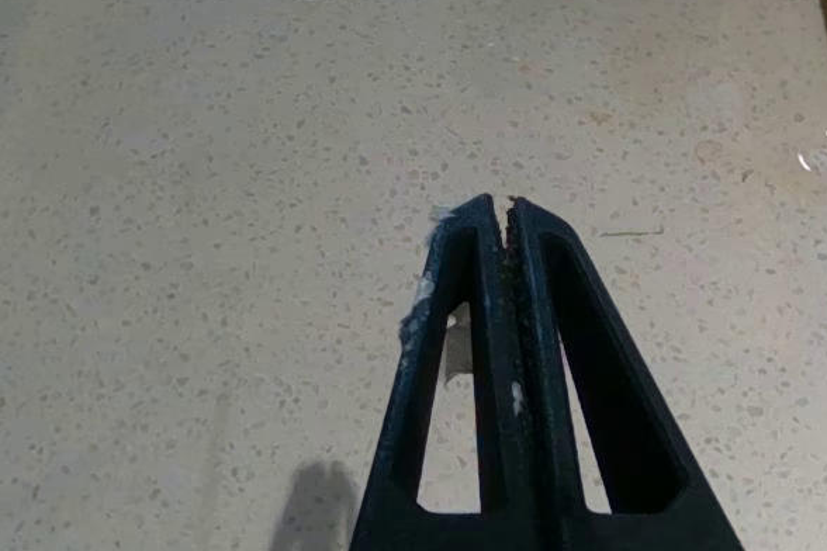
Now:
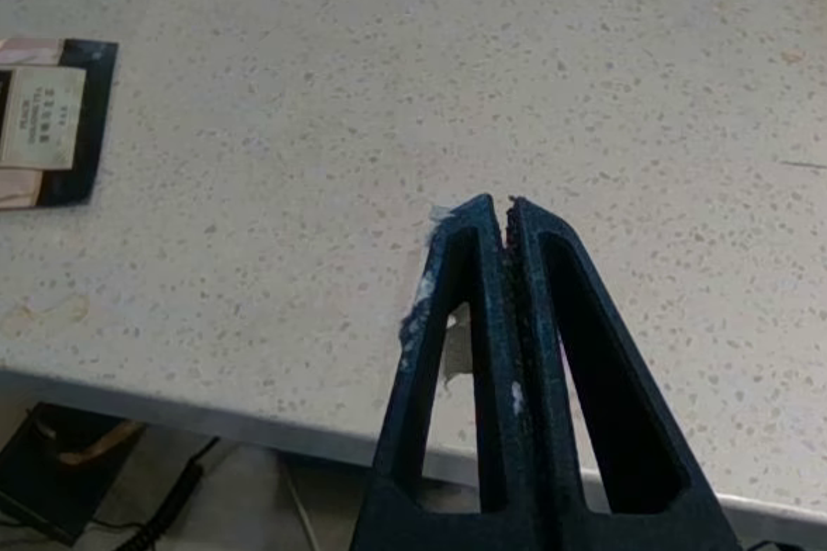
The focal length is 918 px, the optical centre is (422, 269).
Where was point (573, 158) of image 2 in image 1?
[384, 262]
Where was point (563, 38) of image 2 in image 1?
[362, 129]
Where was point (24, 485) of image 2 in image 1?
out of view
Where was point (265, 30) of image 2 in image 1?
[41, 163]
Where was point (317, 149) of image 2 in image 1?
[108, 293]
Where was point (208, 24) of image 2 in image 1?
out of view
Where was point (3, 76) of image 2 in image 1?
out of view
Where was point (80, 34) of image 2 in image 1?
out of view
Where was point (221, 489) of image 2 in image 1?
out of view
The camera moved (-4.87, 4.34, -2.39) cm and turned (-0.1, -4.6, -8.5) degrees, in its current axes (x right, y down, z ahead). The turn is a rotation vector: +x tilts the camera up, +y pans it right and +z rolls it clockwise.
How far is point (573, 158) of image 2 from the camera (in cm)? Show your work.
Same point in image 1: (384, 262)
Lens distortion: small
With the camera's turn undone = (384, 262) rotated by (0.1, 4.6, 8.5) degrees = (459, 260)
Disparity in x = 459 - 573 = -114 px
Pixels from centre = 459 - 422 = 37 px
Depth = (focal length × move right - pixels from centre × move ahead) / disparity = (918 × (-4.87) - 37 × (-2.39)) / (-114) = (-4470.66 - (-88.43)) / (-114) = -4382.23 / (-114) = 38.4 cm
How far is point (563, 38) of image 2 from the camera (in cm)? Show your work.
Same point in image 1: (362, 129)
Lens distortion: small
With the camera's turn undone = (362, 129) rotated by (0.1, 4.6, 8.5) degrees = (457, 126)
Disparity in x = 457 - 563 = -106 px
Pixels from centre = 457 - 422 = 35 px
Depth = (focal length × move right - pixels from centre × move ahead) / disparity = (918 × (-4.87) - 35 × (-2.39)) / (-106) = (-4470.66 - (-83.65)) / (-106) = -4387.01 / (-106) = 41.4 cm
